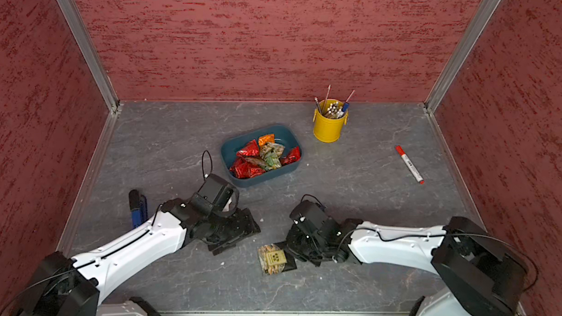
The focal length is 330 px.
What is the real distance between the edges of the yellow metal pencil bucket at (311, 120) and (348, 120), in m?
0.12
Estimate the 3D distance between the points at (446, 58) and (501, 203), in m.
0.49
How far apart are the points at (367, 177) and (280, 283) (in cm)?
41.7
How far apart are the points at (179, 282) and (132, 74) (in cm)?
71.8
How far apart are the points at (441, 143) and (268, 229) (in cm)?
71.2
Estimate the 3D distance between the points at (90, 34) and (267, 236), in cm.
82.3
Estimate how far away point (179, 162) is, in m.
1.07
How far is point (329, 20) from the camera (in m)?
1.01
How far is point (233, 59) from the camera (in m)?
1.12
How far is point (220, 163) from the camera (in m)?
1.00
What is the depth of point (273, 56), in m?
1.11
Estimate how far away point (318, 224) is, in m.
0.70
